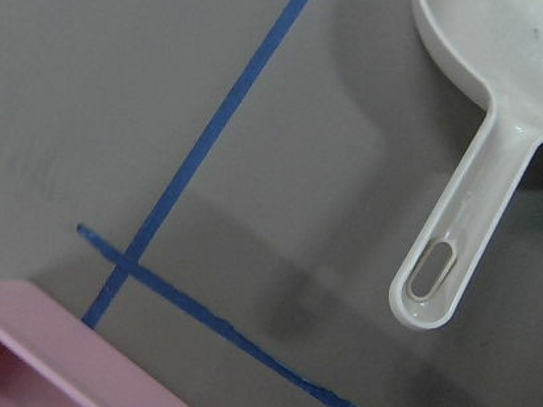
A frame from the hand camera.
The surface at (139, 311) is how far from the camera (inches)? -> approximately 15.1 inches
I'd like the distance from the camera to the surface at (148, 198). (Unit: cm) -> approximately 38.5 centimeters
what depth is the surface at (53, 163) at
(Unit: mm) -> approximately 386 millimeters
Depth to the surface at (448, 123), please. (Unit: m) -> approximately 0.381 meters
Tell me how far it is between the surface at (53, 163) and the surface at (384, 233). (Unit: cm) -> approximately 21.2 centimeters
